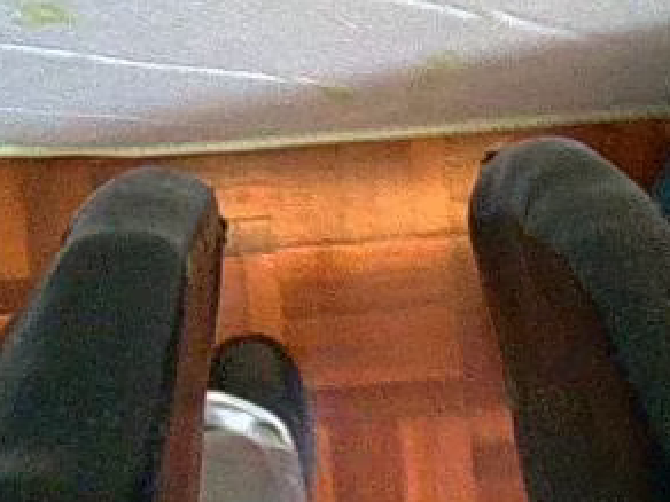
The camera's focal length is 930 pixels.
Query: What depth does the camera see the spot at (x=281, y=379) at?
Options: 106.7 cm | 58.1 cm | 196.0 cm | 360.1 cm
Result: 58.1 cm
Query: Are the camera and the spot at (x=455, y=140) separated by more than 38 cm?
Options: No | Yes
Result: Yes
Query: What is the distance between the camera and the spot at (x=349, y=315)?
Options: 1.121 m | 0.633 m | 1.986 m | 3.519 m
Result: 0.633 m
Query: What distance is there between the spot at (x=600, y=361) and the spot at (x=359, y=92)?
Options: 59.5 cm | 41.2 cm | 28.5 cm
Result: 41.2 cm
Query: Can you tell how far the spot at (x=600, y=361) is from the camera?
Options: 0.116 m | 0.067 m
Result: 0.067 m
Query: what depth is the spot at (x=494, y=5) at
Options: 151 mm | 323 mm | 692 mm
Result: 323 mm
